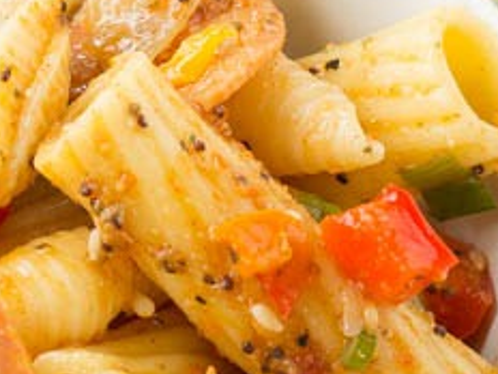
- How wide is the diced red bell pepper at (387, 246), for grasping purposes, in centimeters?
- 1.2 centimeters
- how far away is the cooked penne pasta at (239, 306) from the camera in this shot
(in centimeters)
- 34.7 centimeters
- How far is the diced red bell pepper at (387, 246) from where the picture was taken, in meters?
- 0.349 meters
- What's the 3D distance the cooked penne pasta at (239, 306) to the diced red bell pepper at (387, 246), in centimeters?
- 1.7 centimeters
